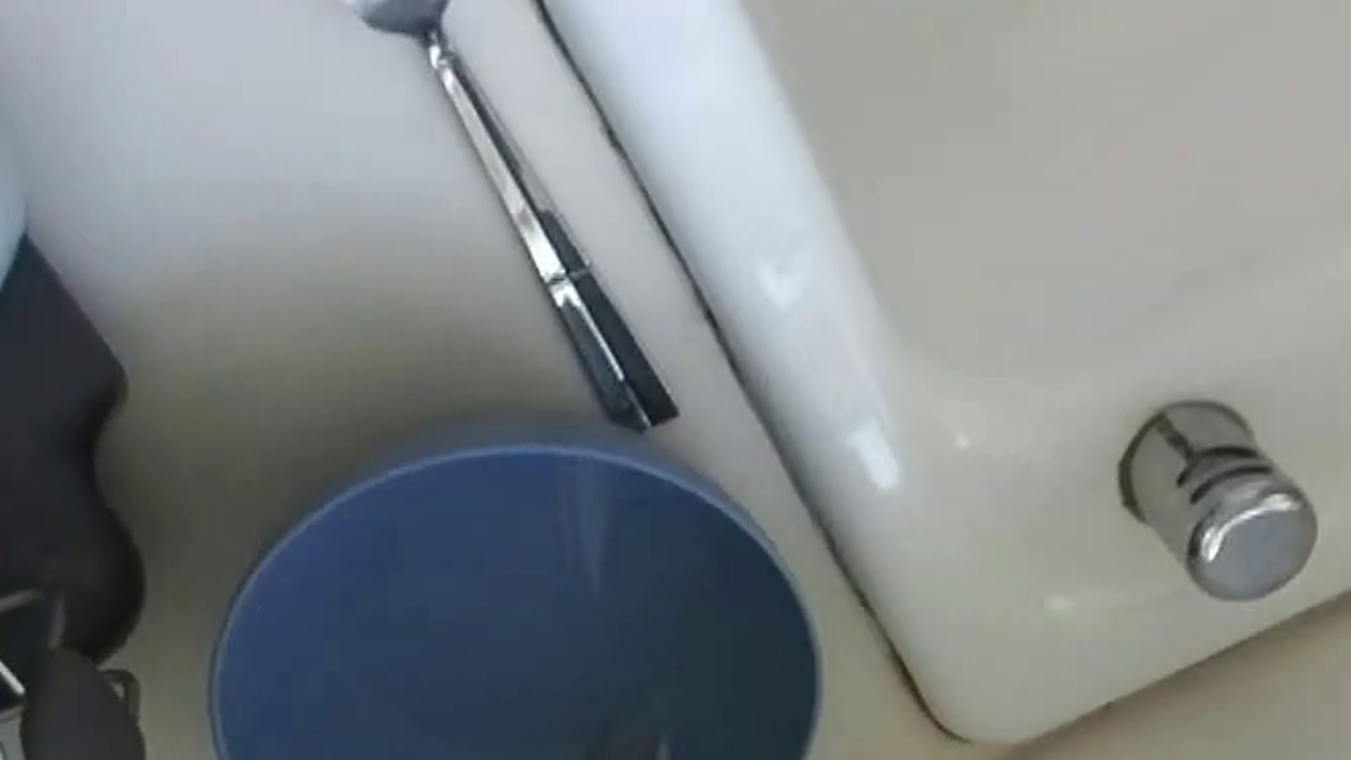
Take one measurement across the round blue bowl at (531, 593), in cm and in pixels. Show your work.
True size: about 16.5 cm
Edge pixels: (212, 693), (810, 627)
Apparent size = sqrt((810 - 212)^2 + (693 - 627)^2) = 602 px
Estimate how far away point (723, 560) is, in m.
0.439
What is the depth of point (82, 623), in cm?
41.4
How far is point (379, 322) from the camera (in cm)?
41.6
